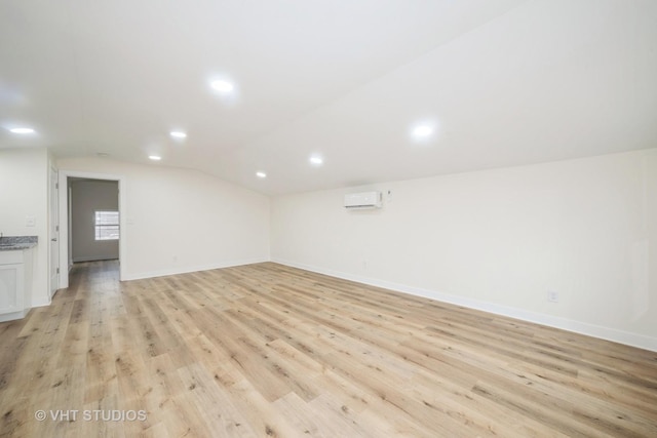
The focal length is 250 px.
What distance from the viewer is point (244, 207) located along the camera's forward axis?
689 centimetres

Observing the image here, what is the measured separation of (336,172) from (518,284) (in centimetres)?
309

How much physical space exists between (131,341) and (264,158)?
3.10 meters

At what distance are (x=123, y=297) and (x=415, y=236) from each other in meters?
4.76

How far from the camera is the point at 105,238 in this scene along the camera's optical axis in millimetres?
7867

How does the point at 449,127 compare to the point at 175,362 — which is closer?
the point at 175,362

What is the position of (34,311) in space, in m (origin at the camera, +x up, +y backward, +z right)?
(-1.25, -3.41, -3.96)

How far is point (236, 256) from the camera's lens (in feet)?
22.1

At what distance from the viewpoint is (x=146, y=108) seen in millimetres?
2490

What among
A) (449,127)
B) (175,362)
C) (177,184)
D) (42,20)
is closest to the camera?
(42,20)

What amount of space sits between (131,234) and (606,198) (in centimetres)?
739

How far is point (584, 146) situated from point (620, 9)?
1.55 meters

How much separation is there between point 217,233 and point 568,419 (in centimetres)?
652

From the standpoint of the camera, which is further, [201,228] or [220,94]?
[201,228]

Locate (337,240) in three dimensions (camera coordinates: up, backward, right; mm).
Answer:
(-464, -5453, 188)

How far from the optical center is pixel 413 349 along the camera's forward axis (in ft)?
7.92

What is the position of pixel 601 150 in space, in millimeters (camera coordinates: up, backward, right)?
(687, -2529, 2724)

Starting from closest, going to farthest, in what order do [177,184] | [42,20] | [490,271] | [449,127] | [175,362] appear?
[42,20], [175,362], [449,127], [490,271], [177,184]

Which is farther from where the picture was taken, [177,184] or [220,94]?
[177,184]

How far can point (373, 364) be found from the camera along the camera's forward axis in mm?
2160

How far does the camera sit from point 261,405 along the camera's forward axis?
5.55ft

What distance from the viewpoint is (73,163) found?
4.64 metres

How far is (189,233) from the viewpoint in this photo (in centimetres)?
596
